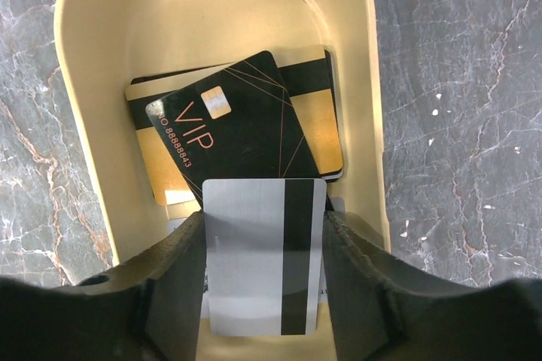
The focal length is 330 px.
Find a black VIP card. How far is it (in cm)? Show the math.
Pixel: (225, 123)
Endpoints: (176, 163), (294, 112)
Size in the image = sqrt((294 - 176)^2 + (163 - 112)^2) = 129 px
Physical size: about 5.3 cm
Distance = focal length * physical size / size in the image = 330 * 5.3 / 129 = 13.6 cm
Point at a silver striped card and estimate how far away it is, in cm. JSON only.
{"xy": [263, 212], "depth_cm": 14.2}
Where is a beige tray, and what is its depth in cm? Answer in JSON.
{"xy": [126, 39], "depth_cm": 13.4}
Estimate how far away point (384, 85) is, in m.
0.15
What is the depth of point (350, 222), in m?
0.14
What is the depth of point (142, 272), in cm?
7.9
